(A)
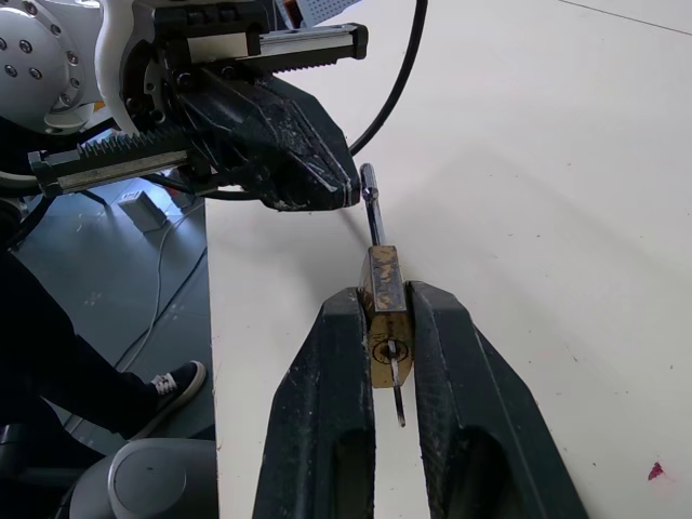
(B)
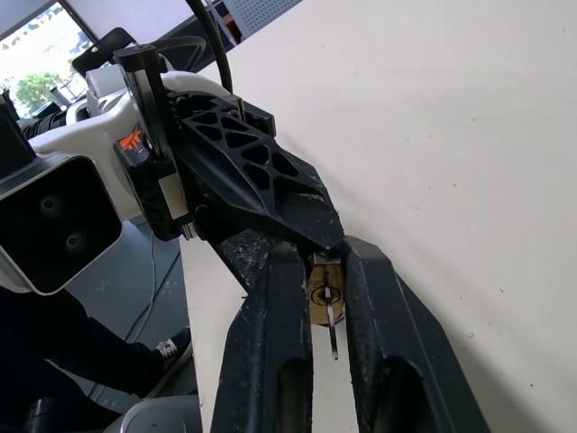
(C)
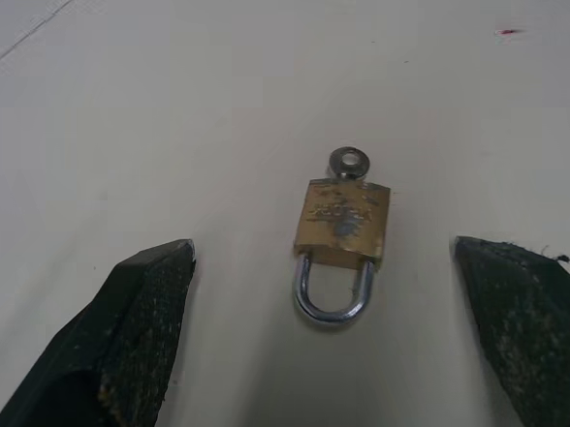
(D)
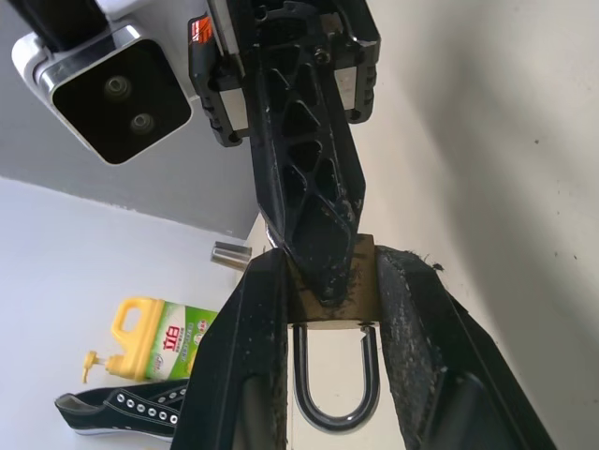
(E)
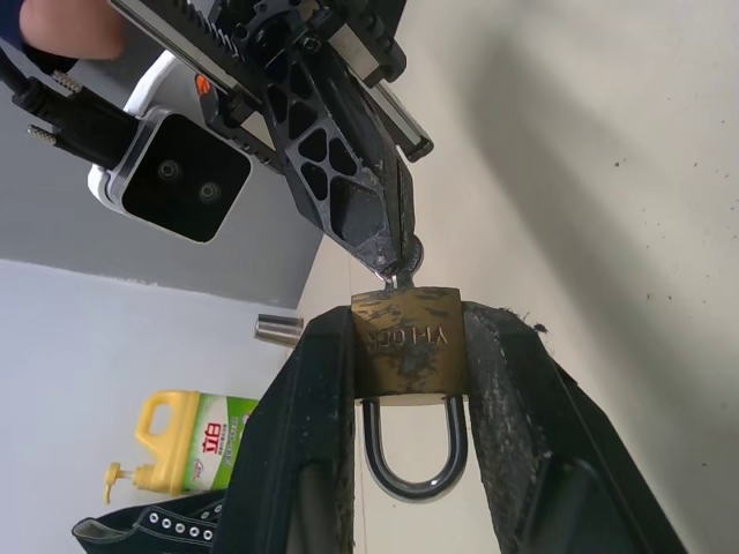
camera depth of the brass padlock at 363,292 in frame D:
90 millimetres
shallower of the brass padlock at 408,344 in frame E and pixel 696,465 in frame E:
The brass padlock at 408,344 in frame E
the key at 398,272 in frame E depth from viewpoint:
105 millimetres
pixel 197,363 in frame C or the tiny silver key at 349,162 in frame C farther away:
The tiny silver key at 349,162 in frame C
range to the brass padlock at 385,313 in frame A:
87 millimetres
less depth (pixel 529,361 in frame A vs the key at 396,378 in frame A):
The key at 396,378 in frame A
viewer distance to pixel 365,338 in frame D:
96 millimetres
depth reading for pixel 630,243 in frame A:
201 millimetres
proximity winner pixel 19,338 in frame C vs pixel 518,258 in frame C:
Pixel 518,258 in frame C
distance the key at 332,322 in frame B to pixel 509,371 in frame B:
95 millimetres
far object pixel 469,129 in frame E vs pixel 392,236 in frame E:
Pixel 469,129 in frame E
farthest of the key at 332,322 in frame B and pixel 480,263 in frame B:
Pixel 480,263 in frame B
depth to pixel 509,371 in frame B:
138 millimetres
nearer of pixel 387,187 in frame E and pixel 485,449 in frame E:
Pixel 485,449 in frame E
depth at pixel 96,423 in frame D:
451 millimetres
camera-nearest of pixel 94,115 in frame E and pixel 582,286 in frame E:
Pixel 94,115 in frame E
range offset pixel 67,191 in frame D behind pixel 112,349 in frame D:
140 millimetres
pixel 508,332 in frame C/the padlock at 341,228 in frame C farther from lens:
The padlock at 341,228 in frame C
